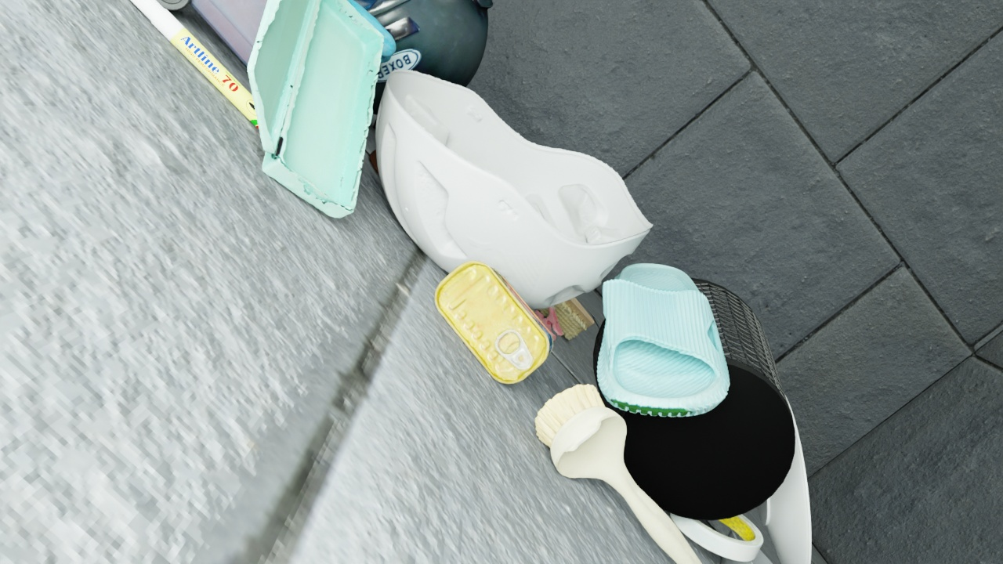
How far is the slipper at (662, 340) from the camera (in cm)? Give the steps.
Edges: (662, 264), (662, 417)
True size parallel to the image plane ≈ 14.1 cm
Size in pixels = 417 − 264 = 153 px
Focal length ≈ 720 px
Distance = focal length × true size / size in pixels = 720 × 14.1 / 153 = 66.4 cm
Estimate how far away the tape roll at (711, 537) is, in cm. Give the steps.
Edges: (682, 533), (762, 534)
True size parallel to the image plane ≈ 8.3 cm
Size in pixels = √((762 − 682)² + (534 − 533)²) = 80 px
Distance = focal length × true size / size in pixels = 720 × 8.3 / 80 = 74.7 cm
